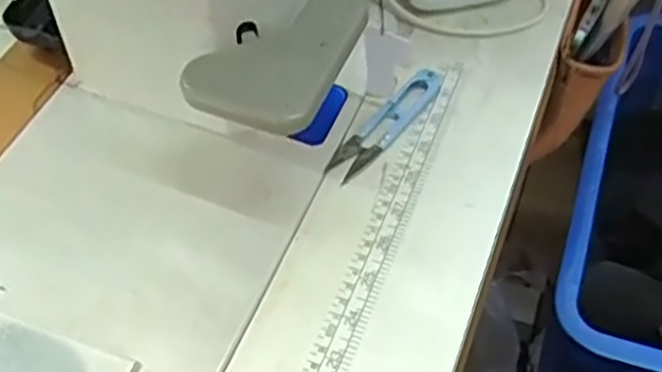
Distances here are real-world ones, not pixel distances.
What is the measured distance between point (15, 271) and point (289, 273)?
14.2cm

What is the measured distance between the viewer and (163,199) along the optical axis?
0.445 meters

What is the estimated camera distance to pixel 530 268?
1245 mm

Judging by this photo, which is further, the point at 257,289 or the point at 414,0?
the point at 414,0

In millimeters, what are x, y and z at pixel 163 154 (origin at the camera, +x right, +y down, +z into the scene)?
(-98, -18, 461)

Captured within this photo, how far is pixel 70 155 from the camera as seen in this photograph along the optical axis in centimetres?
46.6

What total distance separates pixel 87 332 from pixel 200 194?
9.8cm

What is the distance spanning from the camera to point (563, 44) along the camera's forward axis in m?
0.523

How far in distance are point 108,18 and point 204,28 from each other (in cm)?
6.0

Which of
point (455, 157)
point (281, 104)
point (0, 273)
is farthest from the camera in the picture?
point (455, 157)

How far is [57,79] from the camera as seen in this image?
49.7cm

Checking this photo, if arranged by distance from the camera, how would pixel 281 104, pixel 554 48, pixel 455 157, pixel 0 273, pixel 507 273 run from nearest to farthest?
pixel 281 104, pixel 0 273, pixel 455 157, pixel 554 48, pixel 507 273

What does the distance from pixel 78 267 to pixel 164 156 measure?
82mm

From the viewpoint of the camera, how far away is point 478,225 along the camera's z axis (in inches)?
17.07

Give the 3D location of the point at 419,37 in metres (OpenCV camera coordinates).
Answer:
(0.063, -0.105, 0.534)

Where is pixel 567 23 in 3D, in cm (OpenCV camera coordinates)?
(16.7, -11.5, 52.6)

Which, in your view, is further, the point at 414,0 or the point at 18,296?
the point at 414,0

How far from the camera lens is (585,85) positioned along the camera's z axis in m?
0.561

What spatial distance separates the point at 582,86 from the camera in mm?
560

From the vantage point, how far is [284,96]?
1.236 feet

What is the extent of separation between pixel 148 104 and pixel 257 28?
100 millimetres

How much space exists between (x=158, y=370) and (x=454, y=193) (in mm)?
193

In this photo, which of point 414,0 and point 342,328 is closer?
point 342,328
